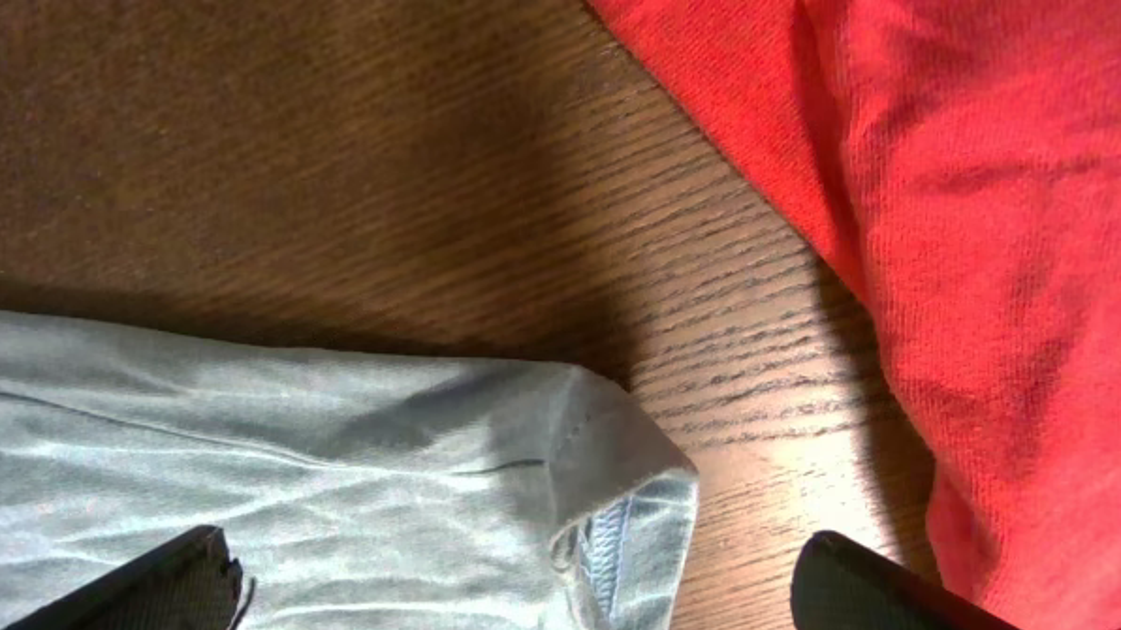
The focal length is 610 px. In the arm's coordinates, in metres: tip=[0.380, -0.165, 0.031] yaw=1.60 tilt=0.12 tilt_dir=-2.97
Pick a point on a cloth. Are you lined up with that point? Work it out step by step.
Cloth: at (446, 497)
Going straight down, the gripper lands at: (517, 442)
Error right in the image ≈ -0.015 m
Error up in the image ≈ -0.015 m
Image right, in the arm's axes = (cos(yaw), sin(yaw)) = (cos(1.60), sin(1.60)) = (-0.029, 1.000)
Image up, in the arm's axes = (-sin(yaw), cos(yaw)) = (-1.000, -0.029)
Move = error right · image right + error up · image up = -0.015 · (-0.029, 1.000) + (-0.015) · (-1.000, -0.029) = (0.015, -0.015) m
New position = tip + move = (0.380, -0.165) + (0.015, -0.015) = (0.395, -0.180) m
Length of the move = √(0.015² + (-0.015)²) = 0.021 m
Lined up (within 0.02 m)? 0.021 ≥ 0.02, so no
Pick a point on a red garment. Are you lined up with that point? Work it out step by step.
Red garment: at (915, 119)
Going straight down, the gripper lands at: (517, 442)
Error right in the image ≈ 0.062 m
Error up in the image ≈ 0.065 m
Image right, in the arm's axes = (cos(yaw), sin(yaw)) = (cos(1.60), sin(1.60)) = (-0.029, 1.000)
Image up, in the arm's axes = (-sin(yaw), cos(yaw)) = (-1.000, -0.029)
Move = error right · image right + error up · image up = 0.062 · (-0.029, 1.000) + 0.065 · (-1.000, -0.029) = (-0.067, 0.060) m
New position = tip + move = (0.380, -0.165) + (-0.067, 0.060) = (0.313, -0.105) m
Length of the move = √((-0.067)² + 0.060²) = 0.090 m
Lined up (within 0.02 m)? 0.090 ≥ 0.02, so no
